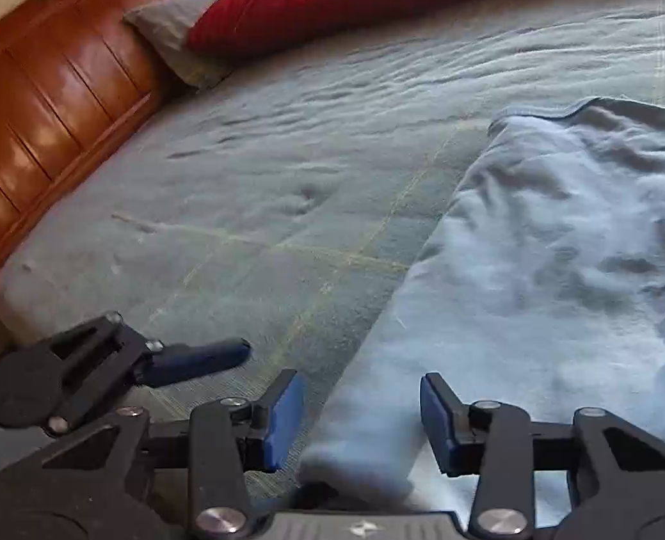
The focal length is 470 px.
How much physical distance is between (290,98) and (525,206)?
52.9 cm

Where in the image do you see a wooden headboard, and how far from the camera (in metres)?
(28, 141), 1.069 metres

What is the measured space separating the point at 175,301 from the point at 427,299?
9.68 inches

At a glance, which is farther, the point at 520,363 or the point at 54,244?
the point at 54,244

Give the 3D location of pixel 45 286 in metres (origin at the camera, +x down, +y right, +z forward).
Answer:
(0.024, -0.442, 0.640)

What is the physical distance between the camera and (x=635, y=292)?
6.71 inches

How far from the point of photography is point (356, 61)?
69.4 cm

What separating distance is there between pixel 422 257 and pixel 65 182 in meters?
1.23

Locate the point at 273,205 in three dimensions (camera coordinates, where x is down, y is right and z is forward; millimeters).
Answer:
(-58, -54, 431)

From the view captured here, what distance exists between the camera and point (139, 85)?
1.29 meters

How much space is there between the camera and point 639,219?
19.4 cm

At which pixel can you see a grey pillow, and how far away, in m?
[175,25], 1.231 m

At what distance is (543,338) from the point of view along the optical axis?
0.18 meters

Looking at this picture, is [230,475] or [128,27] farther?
[128,27]

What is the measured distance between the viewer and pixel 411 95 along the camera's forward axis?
1.607 ft

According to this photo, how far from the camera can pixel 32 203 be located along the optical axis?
1094mm

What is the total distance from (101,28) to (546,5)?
4.071 ft

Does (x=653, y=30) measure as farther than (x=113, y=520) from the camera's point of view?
Yes

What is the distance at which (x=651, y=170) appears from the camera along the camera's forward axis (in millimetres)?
217
